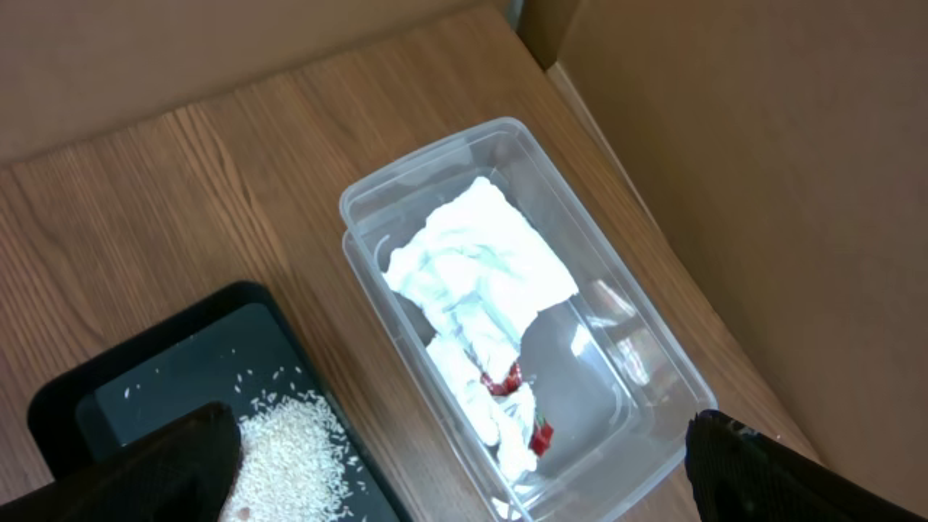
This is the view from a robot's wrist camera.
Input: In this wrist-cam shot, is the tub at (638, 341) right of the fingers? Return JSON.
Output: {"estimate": true}
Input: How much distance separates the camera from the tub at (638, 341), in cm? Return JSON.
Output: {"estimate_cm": 43.1}
